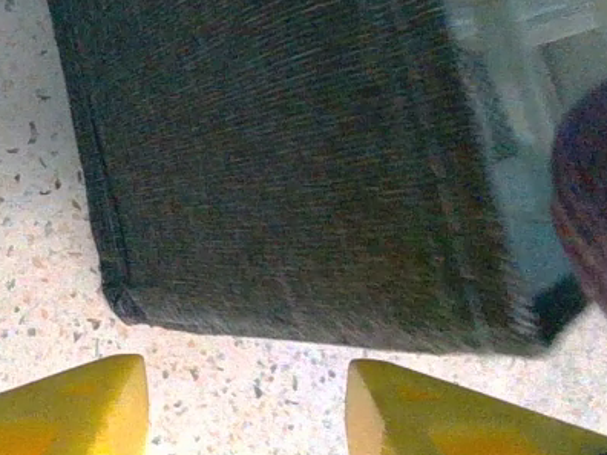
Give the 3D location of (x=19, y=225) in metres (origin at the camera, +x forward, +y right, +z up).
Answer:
(0.140, -0.070, 0.000)

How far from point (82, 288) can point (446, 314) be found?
10.0 cm

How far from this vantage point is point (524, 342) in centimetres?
8.3

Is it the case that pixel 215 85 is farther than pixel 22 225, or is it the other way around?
pixel 22 225

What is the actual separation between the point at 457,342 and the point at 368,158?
0.095 feet

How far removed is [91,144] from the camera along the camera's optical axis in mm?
146

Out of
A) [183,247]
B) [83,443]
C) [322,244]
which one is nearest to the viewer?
[83,443]

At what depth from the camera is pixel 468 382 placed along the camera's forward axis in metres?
0.28

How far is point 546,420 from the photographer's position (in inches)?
2.98

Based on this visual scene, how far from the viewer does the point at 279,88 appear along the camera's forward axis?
0.318 feet

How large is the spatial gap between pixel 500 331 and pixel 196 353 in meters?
0.11

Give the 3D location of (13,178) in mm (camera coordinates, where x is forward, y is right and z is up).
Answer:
(139, -71, 12)

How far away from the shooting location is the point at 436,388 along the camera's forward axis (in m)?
0.08

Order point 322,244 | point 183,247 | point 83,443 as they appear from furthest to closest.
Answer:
1. point 183,247
2. point 322,244
3. point 83,443

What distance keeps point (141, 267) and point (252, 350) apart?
62 millimetres

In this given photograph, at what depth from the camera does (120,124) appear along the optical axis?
0.440 ft

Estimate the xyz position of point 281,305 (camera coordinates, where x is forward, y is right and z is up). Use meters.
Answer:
(0.111, -0.004, -0.014)

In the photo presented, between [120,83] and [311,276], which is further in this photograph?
[120,83]

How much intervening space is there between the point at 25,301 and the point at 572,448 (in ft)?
0.39

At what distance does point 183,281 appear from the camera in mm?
131

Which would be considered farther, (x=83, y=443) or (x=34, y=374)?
(x=34, y=374)

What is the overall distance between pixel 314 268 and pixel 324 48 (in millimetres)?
36

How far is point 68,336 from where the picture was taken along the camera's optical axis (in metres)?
0.15
